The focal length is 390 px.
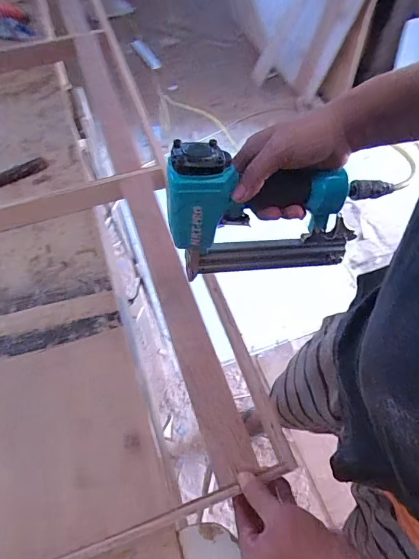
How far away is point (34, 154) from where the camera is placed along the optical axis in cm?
82.4

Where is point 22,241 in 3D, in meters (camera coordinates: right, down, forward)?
(-0.323, -0.066, 0.668)

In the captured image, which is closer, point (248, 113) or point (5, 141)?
point (5, 141)

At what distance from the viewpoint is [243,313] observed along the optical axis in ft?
4.90

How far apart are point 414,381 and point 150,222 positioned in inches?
23.95

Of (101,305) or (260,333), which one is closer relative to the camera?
(101,305)

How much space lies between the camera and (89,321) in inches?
23.14

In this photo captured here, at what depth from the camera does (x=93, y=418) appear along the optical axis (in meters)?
0.55

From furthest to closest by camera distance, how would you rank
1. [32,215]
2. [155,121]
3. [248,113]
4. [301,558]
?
[248,113] → [155,121] → [32,215] → [301,558]

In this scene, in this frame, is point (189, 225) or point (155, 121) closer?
point (189, 225)

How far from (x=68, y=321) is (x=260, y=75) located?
87.40 inches

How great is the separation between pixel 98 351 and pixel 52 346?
6.7 centimetres

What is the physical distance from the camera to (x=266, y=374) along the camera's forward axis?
1373 millimetres

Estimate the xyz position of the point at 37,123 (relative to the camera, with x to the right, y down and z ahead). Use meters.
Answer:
(-0.393, -0.356, 0.883)

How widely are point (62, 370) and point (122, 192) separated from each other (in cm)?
33.2

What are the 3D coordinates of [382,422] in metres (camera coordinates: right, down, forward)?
(0.137, 0.113, 0.306)

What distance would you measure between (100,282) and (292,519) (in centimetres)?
43.0

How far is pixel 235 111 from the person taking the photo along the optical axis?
243.0 centimetres

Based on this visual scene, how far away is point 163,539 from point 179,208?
372 mm

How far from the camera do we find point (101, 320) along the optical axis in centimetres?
58.8

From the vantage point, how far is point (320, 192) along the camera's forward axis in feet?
1.38

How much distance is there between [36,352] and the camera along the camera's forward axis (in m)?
0.56

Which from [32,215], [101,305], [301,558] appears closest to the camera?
[301,558]
